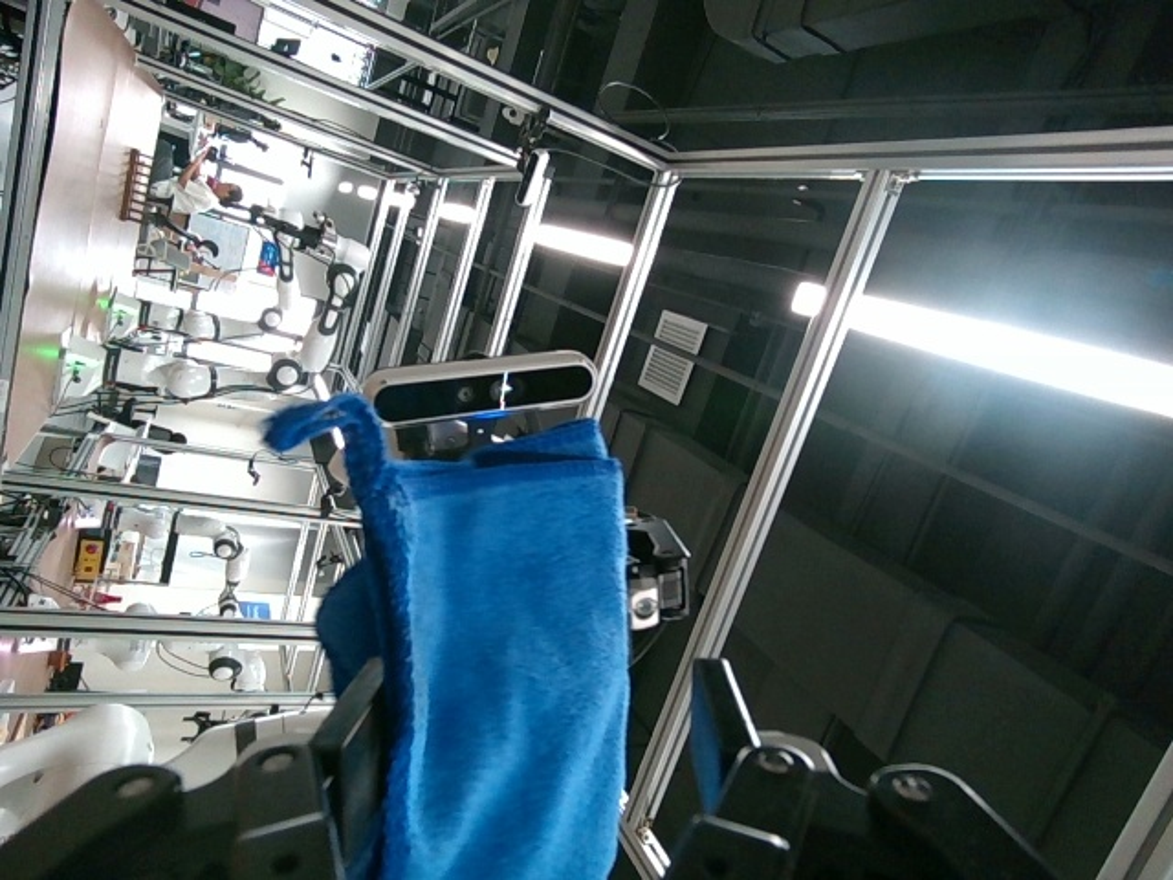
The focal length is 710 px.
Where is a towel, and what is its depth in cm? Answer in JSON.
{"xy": [486, 591], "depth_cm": 17.0}
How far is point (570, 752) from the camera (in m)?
0.173
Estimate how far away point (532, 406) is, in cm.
35.2
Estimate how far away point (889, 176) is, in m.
0.961
